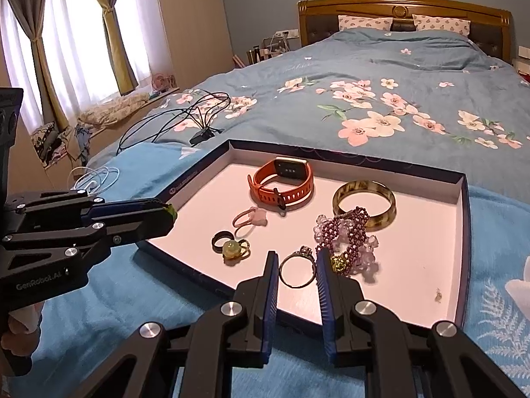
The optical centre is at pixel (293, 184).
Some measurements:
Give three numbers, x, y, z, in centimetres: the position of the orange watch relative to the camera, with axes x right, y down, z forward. (-0.6, -2.8, 29.8)
